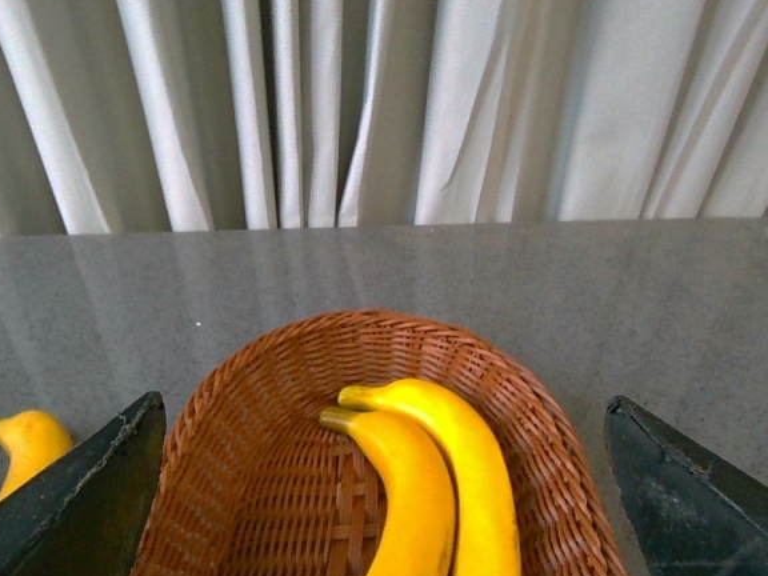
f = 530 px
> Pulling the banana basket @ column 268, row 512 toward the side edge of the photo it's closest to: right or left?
Left.
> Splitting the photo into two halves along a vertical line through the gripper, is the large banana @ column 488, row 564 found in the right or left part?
Right.
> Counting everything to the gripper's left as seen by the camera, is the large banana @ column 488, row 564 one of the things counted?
No.
